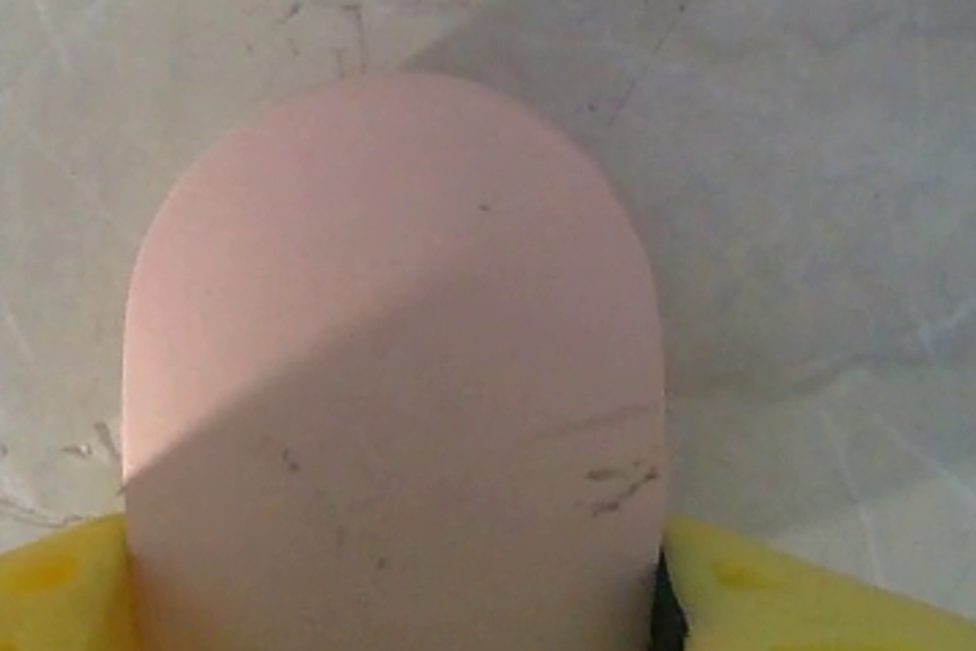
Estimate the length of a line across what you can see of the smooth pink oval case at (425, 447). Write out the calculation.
Actual size: about 4.1 cm
Opposite edges: (124, 447), (662, 447)
Apparent size = 662 - 124 = 538 px
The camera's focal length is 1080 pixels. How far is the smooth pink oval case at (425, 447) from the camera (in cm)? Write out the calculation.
Depth = focal length * actual size / apparent size = 1080 * 4.1 / 538 = 8.2 cm
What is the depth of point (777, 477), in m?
0.102
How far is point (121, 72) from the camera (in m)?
0.102
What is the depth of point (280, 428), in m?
0.081
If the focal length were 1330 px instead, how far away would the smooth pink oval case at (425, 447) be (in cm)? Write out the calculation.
Depth = focal length * actual size / apparent size = 1330 * 4.1 / 538 = 10.1 cm
